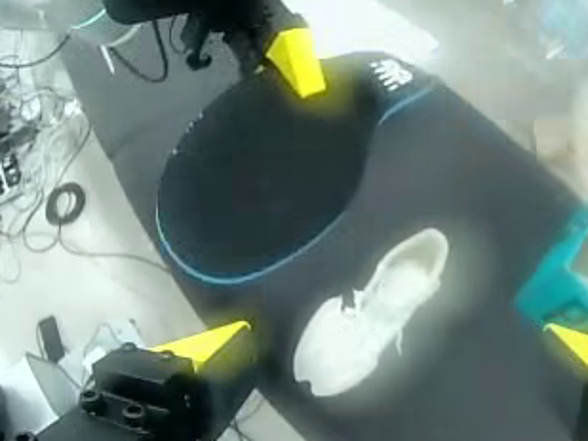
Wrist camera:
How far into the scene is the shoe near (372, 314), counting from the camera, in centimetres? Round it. 49 cm
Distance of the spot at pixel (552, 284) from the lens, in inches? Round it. 20 in
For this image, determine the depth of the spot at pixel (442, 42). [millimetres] 2171 mm
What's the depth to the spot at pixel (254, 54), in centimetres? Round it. 24 cm
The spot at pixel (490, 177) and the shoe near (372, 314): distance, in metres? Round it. 0.42 m
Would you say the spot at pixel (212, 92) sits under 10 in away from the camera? no
